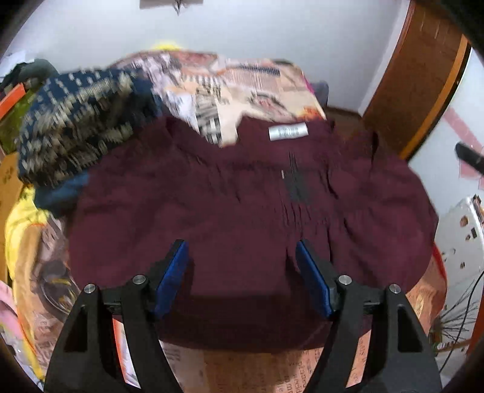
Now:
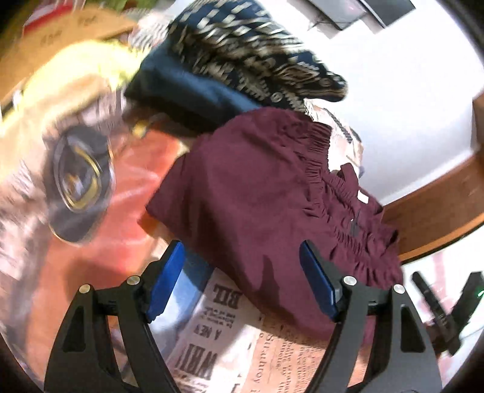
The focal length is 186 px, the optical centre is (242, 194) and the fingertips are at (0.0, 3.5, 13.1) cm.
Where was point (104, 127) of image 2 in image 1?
[57, 252]
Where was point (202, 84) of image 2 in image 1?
[63, 189]
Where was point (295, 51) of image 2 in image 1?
[65, 117]
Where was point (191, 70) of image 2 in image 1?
[52, 188]
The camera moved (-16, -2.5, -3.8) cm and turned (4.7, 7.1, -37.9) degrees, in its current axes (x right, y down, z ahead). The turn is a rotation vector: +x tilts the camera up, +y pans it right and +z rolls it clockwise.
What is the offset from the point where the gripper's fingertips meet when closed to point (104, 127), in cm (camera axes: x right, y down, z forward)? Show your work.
Match in image 1: (57, 252)
Lens distortion: too large to triangulate
Depth by eye ≈ 18.2 cm
Right of the camera ≈ -18.2 cm
Down from the camera ≈ -8.9 cm
From the fingertips = (right, down, depth) − fingertips = (-18.2, -8.9, 18.2) − (0.0, 3.5, 13.1) = (-18.2, -12.4, 5.1) cm
Would closing now pinch that exact spot? no
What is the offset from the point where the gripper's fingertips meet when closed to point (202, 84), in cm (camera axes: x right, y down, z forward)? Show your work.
Match in image 1: (63, 189)
Lens distortion: too large to triangulate
Depth by eye ≈ 17.5 cm
Right of the camera ≈ -4.4 cm
Down from the camera ≈ -12.1 cm
From the fingertips = (right, down, depth) − fingertips = (-4.4, -12.1, 17.5) − (0.0, 3.5, 13.1) = (-4.4, -15.6, 4.4) cm
Would closing now pinch that exact spot? no
